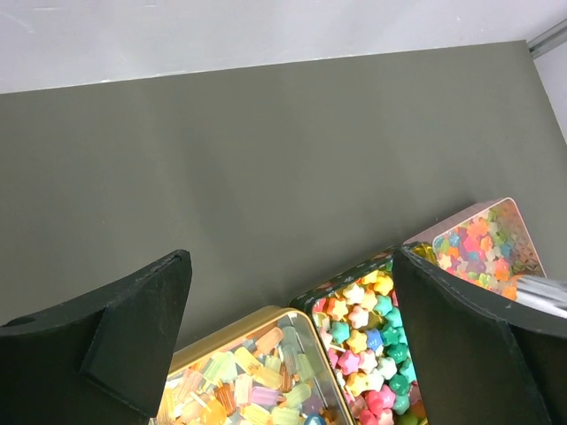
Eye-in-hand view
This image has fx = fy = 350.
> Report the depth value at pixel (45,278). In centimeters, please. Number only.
28.5
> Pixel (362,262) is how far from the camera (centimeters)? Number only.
40.5
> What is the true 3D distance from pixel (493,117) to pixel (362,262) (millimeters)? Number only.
360
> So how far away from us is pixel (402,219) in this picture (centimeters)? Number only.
44.5
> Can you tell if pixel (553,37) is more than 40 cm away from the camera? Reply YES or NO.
YES
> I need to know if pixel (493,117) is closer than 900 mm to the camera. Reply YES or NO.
YES
